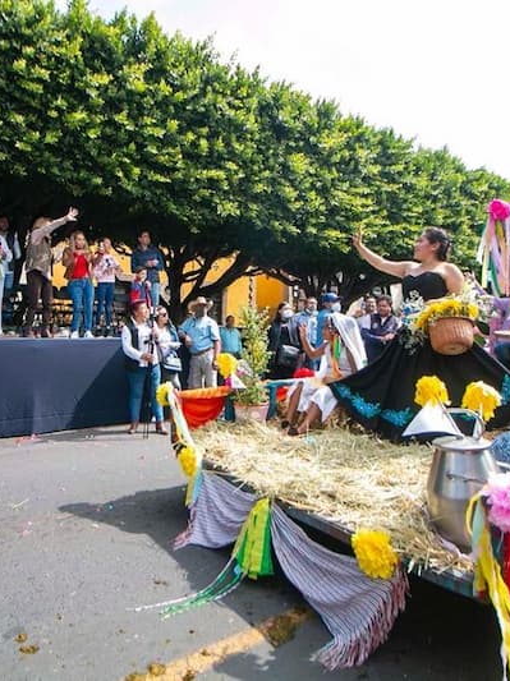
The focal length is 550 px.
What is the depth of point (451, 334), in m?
4.059
